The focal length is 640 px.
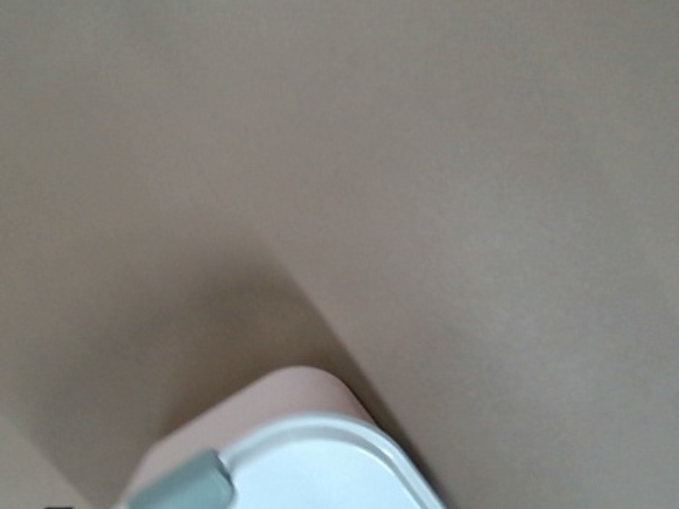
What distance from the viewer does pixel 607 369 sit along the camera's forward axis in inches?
19.52

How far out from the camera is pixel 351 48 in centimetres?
42.6

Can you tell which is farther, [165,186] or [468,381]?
[468,381]

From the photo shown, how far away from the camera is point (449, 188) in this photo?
17.82 inches

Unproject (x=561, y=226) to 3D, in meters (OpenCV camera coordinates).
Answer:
(0.157, -0.019, 0.464)

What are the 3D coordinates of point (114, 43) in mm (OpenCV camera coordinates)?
(-147, -137, 418)

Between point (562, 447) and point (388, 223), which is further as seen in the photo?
point (562, 447)

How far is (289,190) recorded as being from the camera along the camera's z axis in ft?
1.469

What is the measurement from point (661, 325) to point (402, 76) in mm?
269

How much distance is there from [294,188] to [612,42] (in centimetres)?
22.8

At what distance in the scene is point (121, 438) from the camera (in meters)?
0.492

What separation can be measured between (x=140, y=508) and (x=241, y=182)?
0.222m

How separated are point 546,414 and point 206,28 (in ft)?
1.239

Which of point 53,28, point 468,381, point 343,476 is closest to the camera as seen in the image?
point 343,476

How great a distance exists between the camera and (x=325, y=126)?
438mm

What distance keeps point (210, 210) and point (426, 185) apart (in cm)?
15.1

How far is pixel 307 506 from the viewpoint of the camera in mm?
353

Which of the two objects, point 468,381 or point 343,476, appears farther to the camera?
point 468,381

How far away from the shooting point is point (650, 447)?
1.695 ft

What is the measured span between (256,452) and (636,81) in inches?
13.50

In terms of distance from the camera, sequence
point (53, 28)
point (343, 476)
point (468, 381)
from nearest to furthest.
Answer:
1. point (343, 476)
2. point (53, 28)
3. point (468, 381)

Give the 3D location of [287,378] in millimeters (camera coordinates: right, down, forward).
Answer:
(-38, 89, 454)

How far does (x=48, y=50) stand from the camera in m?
0.416
